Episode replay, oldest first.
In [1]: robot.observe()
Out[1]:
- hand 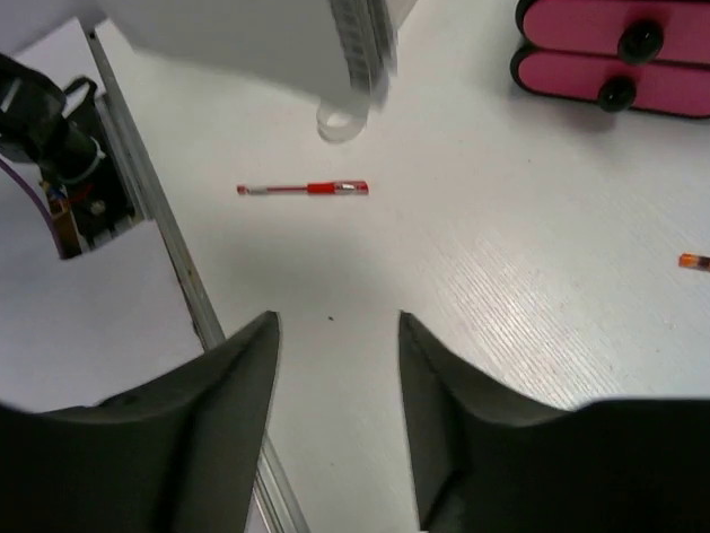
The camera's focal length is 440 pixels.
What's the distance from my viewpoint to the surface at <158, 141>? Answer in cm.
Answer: 55.6cm.
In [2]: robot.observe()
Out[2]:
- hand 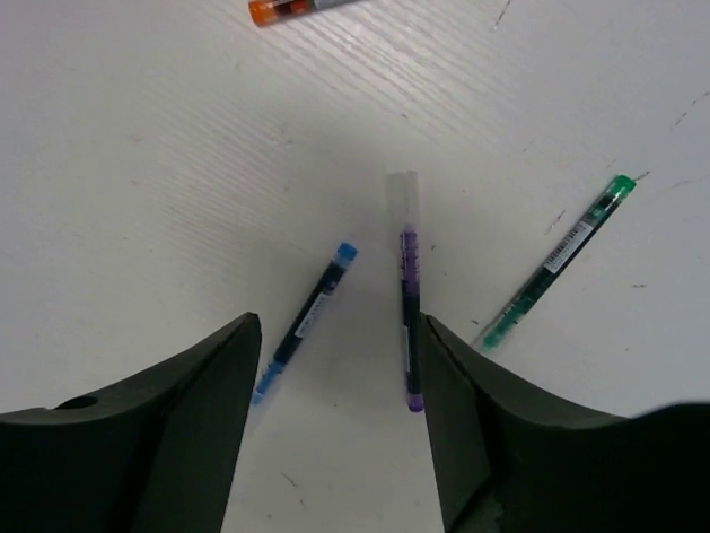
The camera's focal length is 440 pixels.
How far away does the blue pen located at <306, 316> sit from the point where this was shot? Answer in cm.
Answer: 24.3cm.
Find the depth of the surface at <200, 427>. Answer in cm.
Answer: 9.2cm.
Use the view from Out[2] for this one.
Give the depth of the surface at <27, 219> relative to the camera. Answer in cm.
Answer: 23.2cm.
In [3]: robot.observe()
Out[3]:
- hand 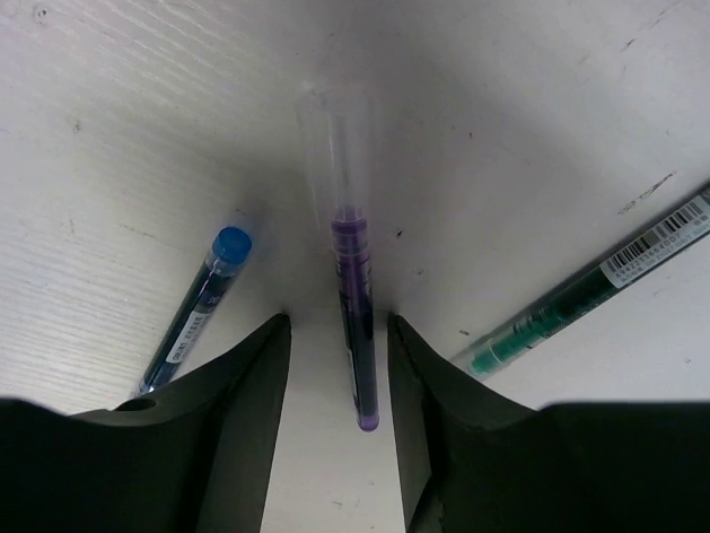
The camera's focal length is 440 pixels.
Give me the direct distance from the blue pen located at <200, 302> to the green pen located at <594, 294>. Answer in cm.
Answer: 11.7cm.
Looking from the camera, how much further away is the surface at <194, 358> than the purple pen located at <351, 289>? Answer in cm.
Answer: 3.3cm.
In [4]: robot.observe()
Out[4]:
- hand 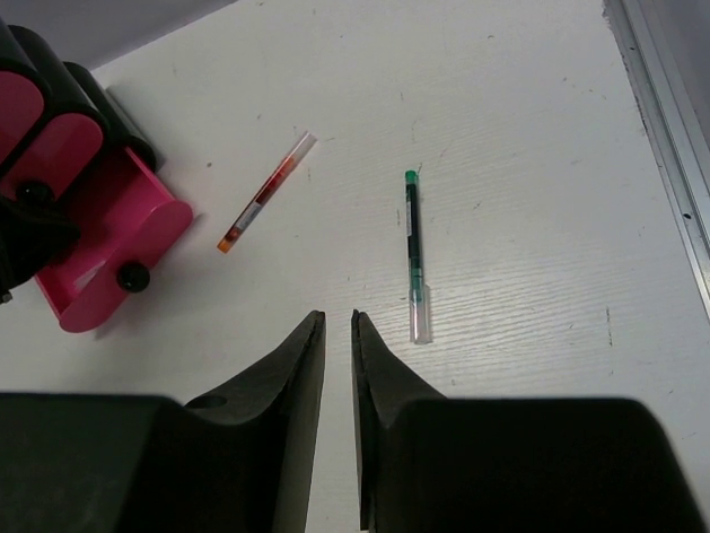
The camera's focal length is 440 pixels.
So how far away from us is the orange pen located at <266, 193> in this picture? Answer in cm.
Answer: 42.7cm.
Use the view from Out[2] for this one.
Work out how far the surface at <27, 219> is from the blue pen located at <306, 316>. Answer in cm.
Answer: 15.6cm.
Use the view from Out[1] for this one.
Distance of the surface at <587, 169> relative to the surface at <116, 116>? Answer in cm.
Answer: 57.5cm.
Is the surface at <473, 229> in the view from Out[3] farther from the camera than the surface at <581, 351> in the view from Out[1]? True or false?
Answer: False.
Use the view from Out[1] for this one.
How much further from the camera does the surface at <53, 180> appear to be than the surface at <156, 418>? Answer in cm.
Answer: 47.9cm.
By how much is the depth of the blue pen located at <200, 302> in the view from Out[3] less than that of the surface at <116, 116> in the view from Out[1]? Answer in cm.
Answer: 45.7cm.
